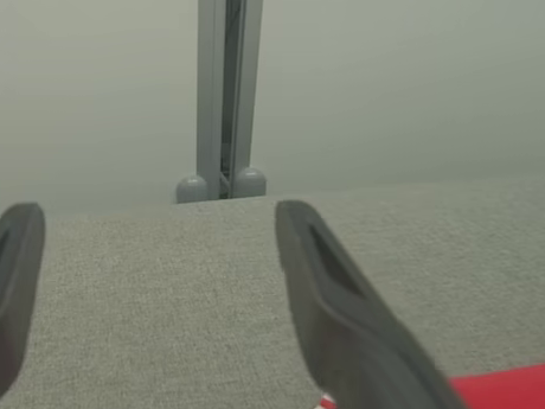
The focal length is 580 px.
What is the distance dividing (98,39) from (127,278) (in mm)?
366

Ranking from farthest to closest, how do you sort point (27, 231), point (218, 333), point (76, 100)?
point (76, 100), point (218, 333), point (27, 231)

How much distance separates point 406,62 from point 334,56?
0.09 metres

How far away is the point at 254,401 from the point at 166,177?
0.49 meters

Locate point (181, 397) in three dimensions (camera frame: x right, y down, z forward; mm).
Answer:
(-41, 88, 265)

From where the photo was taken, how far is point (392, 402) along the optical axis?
7.2 cm

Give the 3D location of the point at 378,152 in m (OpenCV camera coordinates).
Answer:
(0.136, -0.069, 0.800)

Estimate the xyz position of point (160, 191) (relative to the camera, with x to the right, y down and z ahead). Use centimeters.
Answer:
(-14.3, -1.6, 73.3)

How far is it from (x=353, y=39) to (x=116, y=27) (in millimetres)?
280

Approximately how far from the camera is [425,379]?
0.07 m

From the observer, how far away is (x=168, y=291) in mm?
336

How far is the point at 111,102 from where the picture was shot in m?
0.66

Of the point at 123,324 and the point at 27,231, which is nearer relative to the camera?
the point at 27,231

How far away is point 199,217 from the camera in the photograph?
42.3cm

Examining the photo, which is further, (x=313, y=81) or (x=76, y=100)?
(x=313, y=81)

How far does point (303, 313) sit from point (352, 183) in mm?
732

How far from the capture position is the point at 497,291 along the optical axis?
35.6 cm

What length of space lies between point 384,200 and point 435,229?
0.06 metres

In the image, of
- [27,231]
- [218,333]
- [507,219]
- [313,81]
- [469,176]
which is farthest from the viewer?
[469,176]

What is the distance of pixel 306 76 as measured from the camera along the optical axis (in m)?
0.72

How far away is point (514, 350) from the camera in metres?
0.31

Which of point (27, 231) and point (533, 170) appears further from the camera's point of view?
point (533, 170)

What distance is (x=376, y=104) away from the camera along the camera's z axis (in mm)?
762
